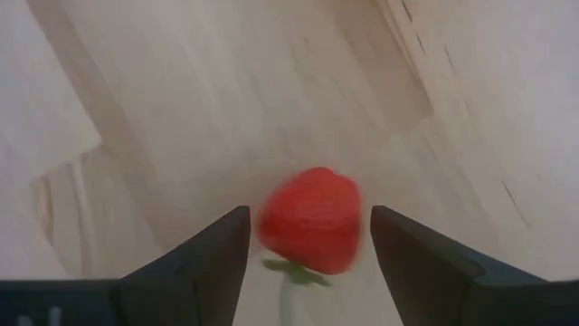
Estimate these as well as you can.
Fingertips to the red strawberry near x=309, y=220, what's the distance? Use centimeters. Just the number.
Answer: 0.4
